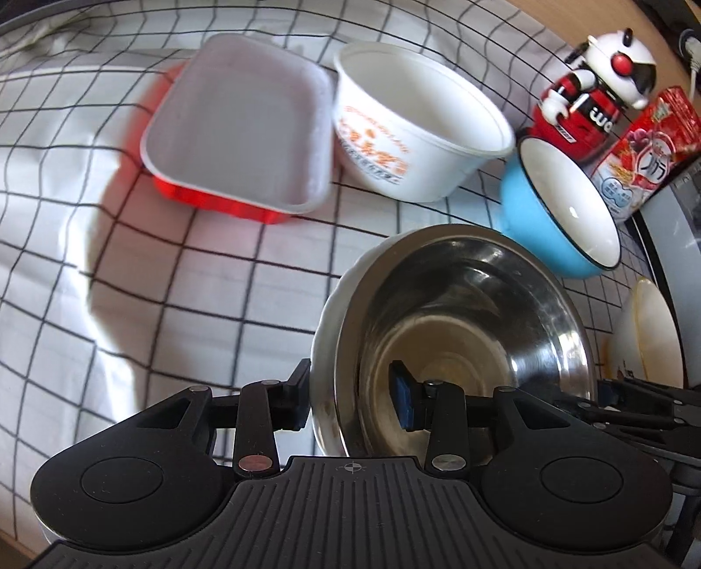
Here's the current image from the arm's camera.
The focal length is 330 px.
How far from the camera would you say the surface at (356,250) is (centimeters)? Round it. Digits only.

22

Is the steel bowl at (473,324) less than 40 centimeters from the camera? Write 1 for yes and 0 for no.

1

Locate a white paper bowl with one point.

(416,131)

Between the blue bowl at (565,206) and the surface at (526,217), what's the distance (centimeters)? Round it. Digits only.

11

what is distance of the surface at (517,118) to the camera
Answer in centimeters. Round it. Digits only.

36

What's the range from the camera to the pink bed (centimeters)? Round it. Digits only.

can't see any pink bed

